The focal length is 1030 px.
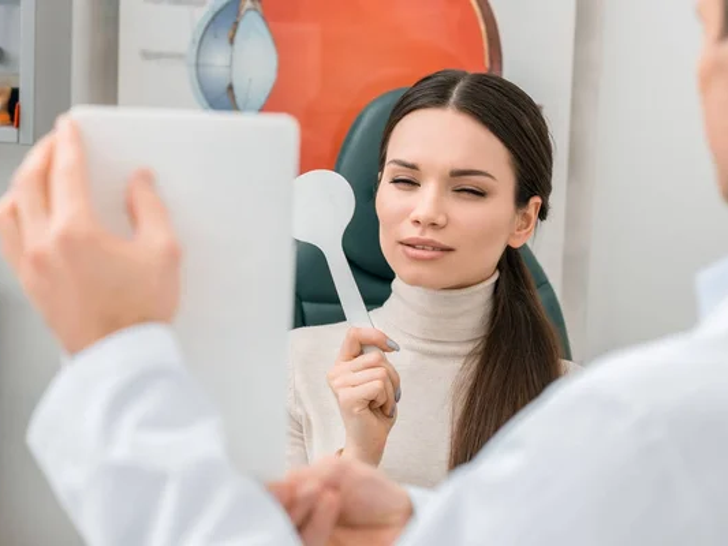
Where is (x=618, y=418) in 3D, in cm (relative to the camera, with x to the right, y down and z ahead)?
(10, 6, 41)

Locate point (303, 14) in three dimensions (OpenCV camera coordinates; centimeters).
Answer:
(-11, -46, 184)

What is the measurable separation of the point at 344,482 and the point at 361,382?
1.65 ft

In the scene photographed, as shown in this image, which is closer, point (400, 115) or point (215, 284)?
point (215, 284)

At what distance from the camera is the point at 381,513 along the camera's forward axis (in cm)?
62

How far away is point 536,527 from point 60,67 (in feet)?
5.19

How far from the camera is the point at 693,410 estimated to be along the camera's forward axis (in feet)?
1.33

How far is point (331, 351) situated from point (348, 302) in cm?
23

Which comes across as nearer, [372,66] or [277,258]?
[277,258]

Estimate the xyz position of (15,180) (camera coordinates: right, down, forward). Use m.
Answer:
(-0.16, -0.04, 0.47)

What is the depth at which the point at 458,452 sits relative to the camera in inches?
49.3

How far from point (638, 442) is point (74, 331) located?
24 cm

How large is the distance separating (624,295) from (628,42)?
1.62 feet

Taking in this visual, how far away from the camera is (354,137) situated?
1.69 meters

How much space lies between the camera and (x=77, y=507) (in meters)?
0.45

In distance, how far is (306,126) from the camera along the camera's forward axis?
1863mm

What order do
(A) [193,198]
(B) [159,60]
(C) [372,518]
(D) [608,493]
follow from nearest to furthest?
(D) [608,493]
(A) [193,198]
(C) [372,518]
(B) [159,60]

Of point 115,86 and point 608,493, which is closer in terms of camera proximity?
point 608,493

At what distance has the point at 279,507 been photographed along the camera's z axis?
504mm

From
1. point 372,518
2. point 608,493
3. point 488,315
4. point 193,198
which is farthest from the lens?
point 488,315

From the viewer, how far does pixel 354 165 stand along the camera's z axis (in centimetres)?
164

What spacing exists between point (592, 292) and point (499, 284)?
786 millimetres

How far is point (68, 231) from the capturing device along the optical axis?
0.43 metres
